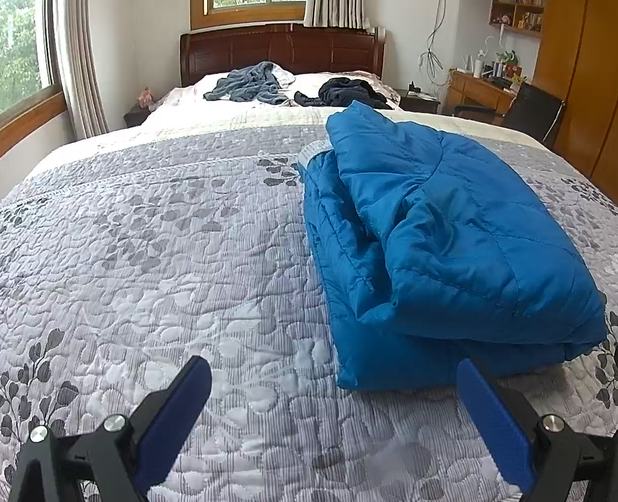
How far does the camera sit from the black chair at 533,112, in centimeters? roughly 140.6 centimeters
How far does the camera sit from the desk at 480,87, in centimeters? roughly 200.7 centimeters
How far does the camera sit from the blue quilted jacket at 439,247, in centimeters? roughly 15.2 centimeters
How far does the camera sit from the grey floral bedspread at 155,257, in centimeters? roughly 29.8 centimeters
